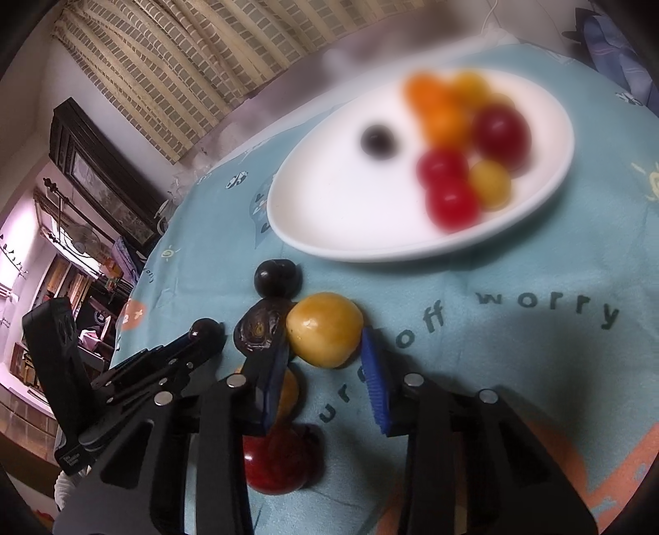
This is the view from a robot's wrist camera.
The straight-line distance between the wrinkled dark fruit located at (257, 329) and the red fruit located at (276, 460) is 0.081 m.
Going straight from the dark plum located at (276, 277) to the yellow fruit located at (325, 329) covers 0.067 m.
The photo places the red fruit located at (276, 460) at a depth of 0.084 m.
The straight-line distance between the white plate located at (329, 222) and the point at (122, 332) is 0.406 m.
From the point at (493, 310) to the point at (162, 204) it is 1.188 m.
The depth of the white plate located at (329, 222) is 0.188 m.
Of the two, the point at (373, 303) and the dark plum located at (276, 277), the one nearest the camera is the point at (373, 303).
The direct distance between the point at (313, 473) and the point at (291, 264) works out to 0.131 m.
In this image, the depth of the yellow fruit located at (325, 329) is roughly 0.111 m.
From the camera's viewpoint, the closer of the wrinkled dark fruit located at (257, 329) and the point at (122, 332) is the wrinkled dark fruit located at (257, 329).
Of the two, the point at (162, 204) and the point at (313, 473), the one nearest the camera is the point at (313, 473).
